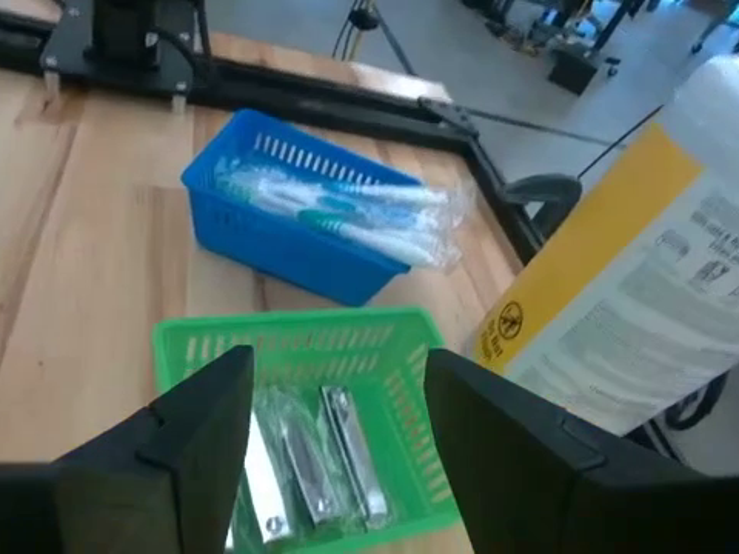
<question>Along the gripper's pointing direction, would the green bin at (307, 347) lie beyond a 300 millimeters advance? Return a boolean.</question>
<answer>false</answer>
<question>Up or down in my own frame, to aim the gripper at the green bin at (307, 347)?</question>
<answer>down</answer>
